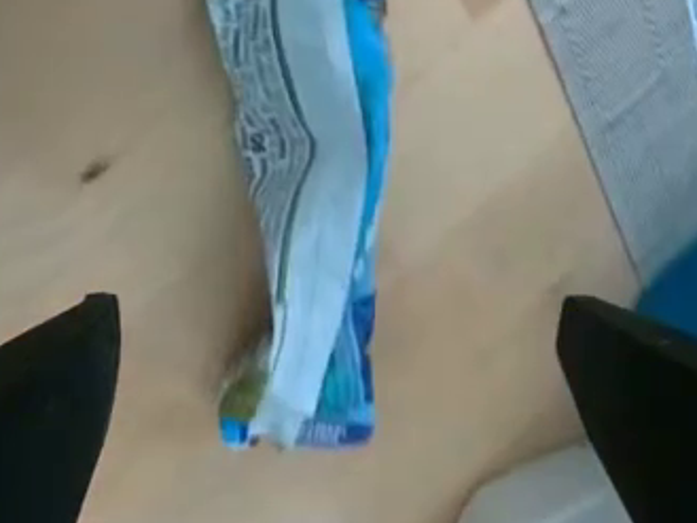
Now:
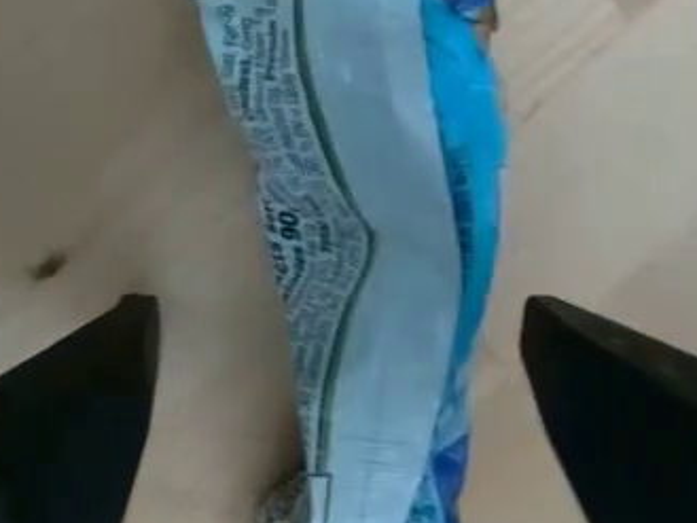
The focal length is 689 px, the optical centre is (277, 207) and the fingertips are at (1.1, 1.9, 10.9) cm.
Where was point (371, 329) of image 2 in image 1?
[312, 206]
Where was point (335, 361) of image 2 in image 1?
[289, 228]
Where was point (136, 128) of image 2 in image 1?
[158, 77]
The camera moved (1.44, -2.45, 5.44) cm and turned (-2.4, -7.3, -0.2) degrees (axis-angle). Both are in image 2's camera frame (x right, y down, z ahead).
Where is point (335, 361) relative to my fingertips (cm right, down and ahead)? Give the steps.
Match in image 1: (289, 228)
Lens distortion: small
Corrected for the turn = (289, 228) rotated by (2.4, 7.3, 0.2) degrees = (377, 199)
Parallax in y = 199 - 361 = -162 px
Pixels from centre = 199 - 207 = -8 px
Depth = (focal length · move down - pixels from centre · move ahead) / parallax = (689 · (-2.45) - (-8) · 5.44) / (-162) = (-1688.05 - (-43.52)) / (-162) = -1644.53 / (-162) = 10.2 cm
Right of the camera = (x - centre x) · depth / focal length = (335 - 277) · 10.2 / 689 = 0.9 cm
Down from the camera = (y - centre y) · depth / focal length = (361 - 207) · 10.2 / 689 = 2.3 cm
Offset = (right, down, depth) - fingertips = (0.9, 2.3, 10.2) - (1.1, 1.9, 10.9) = (-0.2, 0.4, -0.7) cm
Between the fingers? yes
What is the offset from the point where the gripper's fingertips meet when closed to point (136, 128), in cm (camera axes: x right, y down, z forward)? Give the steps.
Match in image 1: (158, 77)
Lens distortion: small
Corrected for the turn = (158, 77) rotated by (2.4, 7.3, 0.2) degrees = (247, 49)
Parallax in x = 247 - 136 = 111 px
Pixels from centre = 247 - 277 = -30 px
Depth = (focal length · move right - pixels from centre · move ahead) / parallax = (689 · 1.44 - (-30) · 5.44) / 111 = (992.16 - (-163.2)) / 111 = 1155.36 / 111 = 10.4 cm
Right of the camera = (x - centre x) · depth / focal length = (136 - 277) · 10.4 / 689 = -2.1 cm
Down from the camera = (y - centre y) · depth / focal length = (128 - 207) · 10.4 / 689 = -1.2 cm
Offset = (right, down, depth) - fingertips = (-2.1, -1.2, 10.4) - (1.1, 1.9, 10.9) = (-3.2, -3.1, -0.5) cm
Between the fingers? no
